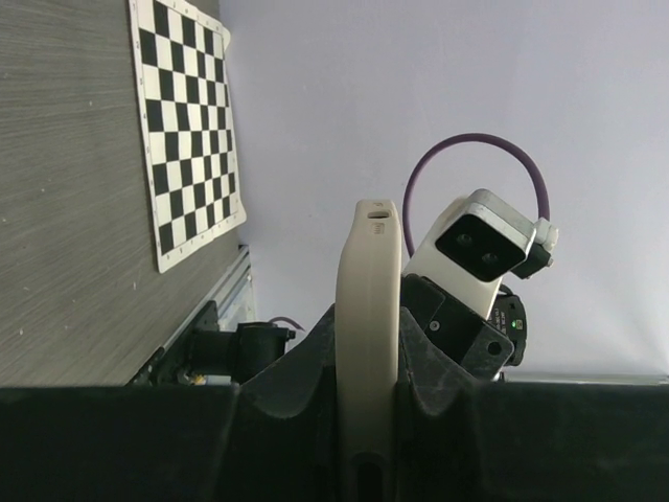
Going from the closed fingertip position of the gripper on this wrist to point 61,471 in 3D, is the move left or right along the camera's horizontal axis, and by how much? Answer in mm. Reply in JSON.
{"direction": "left", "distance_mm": 28}

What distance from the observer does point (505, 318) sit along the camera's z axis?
0.321 meters

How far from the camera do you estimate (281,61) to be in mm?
798

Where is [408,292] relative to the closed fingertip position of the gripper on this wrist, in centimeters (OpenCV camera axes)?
(2.9, 0.3, 8.5)

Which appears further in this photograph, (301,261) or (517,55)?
(301,261)

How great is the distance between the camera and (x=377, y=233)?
0.101 meters

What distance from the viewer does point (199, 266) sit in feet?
2.290

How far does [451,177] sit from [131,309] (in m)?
0.586

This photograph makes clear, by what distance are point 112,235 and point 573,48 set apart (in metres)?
0.757

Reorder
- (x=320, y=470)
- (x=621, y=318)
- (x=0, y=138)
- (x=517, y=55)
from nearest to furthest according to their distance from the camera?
(x=320, y=470)
(x=0, y=138)
(x=517, y=55)
(x=621, y=318)

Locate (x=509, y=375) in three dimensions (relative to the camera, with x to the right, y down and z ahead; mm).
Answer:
(396, 282, 984)

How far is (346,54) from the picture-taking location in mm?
782

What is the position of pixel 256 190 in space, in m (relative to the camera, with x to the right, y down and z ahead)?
(-0.149, -0.117, 0.892)

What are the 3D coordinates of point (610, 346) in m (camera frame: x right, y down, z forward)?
(0.604, 0.209, 0.929)

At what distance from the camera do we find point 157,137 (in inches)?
21.94

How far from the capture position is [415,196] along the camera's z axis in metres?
0.858

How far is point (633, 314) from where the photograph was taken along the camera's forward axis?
896mm

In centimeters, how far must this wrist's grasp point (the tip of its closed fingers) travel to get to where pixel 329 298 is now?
81.8

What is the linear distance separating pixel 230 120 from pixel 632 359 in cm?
97.1

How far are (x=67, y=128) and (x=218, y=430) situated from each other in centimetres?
45.0

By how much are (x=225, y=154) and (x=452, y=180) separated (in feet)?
1.359

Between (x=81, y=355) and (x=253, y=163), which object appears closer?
(x=81, y=355)

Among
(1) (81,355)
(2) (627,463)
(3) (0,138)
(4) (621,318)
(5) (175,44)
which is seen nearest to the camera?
(2) (627,463)

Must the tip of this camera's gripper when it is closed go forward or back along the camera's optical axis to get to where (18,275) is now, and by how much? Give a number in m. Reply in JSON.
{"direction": "forward", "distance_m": 0.211}

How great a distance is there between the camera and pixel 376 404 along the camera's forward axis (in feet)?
0.279

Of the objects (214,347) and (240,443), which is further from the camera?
(214,347)

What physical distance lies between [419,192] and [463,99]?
18.5 cm
